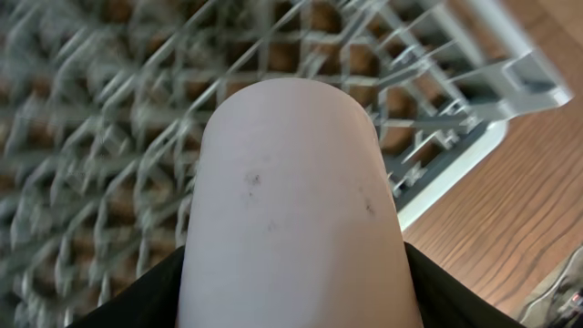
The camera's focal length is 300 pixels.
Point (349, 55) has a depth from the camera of 10.9 in.
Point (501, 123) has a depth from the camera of 10.2 in.
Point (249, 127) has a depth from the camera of 3.3 in.
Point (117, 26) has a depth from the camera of 10.4 in.
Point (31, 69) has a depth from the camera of 10.5 in.
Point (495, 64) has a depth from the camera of 8.6 in.
